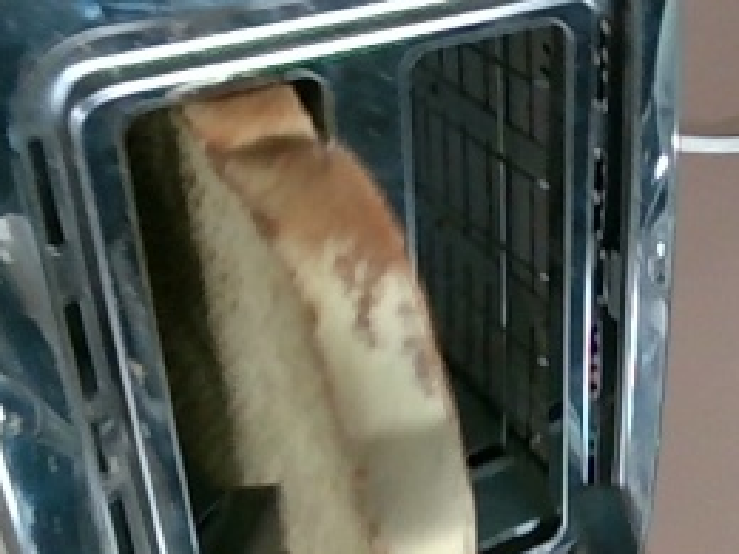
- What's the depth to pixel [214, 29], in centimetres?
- 18.2 centimeters.
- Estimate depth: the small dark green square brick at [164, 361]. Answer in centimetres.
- I can't tell, because I don't see any small dark green square brick.
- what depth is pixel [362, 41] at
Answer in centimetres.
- 19.4 centimeters.
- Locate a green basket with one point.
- I don't see a green basket.
